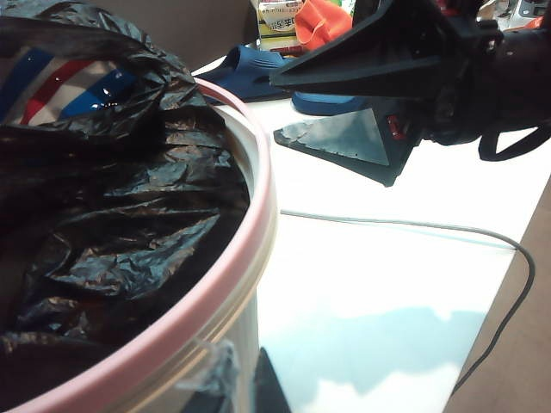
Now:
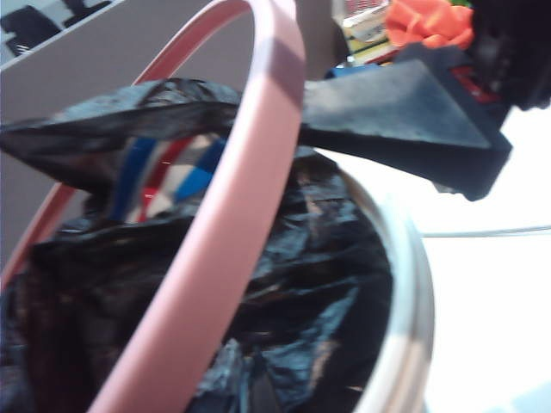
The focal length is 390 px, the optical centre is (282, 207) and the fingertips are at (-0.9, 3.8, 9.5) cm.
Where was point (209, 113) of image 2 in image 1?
[111, 42]
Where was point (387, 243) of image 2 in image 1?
[251, 192]
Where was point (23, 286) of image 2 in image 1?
out of view
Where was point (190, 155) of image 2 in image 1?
[84, 78]
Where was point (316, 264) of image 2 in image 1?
[188, 193]
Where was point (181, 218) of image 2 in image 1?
[70, 131]
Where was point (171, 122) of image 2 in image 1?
[71, 42]
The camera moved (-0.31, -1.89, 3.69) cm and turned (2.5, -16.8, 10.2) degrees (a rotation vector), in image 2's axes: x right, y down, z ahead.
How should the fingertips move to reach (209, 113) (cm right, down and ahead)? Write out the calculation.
Same point in image 1: (111, 42)
Lens distortion: small
Corrected for the turn = (111, 42) rotated by (-2.5, 16.8, -10.2) degrees = (214, 95)
Disparity in y = 95 - 113 = -18 px
Pixels from centre = 95 - 207 = -112 px
Depth = (focal length * move down - pixels from centre * move ahead) / disparity = (390 * (-1.89) - (-112) * 3.69) / (-18) = (-737.1 - (-413.28)) / (-18) = -323.82 / (-18) = 18.0 cm
Right of the camera = (x - centre x) * depth / focal length = (209 - 282) * 18.0 / 390 = -3.4 cm
Down from the camera = (y - centre y) * depth / focal length = (113 - 207) * 18.0 / 390 = -4.3 cm
From the fingertips = (right, down, depth) - fingertips = (-3.4, -4.3, 18.0) - (-0.9, 3.8, 9.5) = (-2.5, -8.1, 8.5) cm
Between the fingers? no
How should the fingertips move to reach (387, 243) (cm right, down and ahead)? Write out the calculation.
Same point in image 1: (251, 192)
Lens distortion: small
Corrected for the turn = (251, 192) rotated by (-2.5, 16.8, -10.2) degrees = (365, 204)
Disparity in y = 204 - 243 = -39 px
Pixels from centre = 204 - 207 = -3 px
Depth = (focal length * move down - pixels from centre * move ahead) / disparity = (390 * (-1.89) - (-3) * 3.69) / (-39) = (-737.1 - (-11.07)) / (-39) = -726.03 / (-39) = 18.6 cm
Right of the camera = (x - centre x) * depth / focal length = (387 - 282) * 18.6 / 390 = 5.0 cm
Down from the camera = (y - centre y) * depth / focal length = (243 - 207) * 18.6 / 390 = 1.7 cm
From the fingertips = (right, down, depth) - fingertips = (5.0, 1.7, 18.6) - (-0.9, 3.8, 9.5) = (5.9, -2.1, 9.1) cm
Between the fingers? no
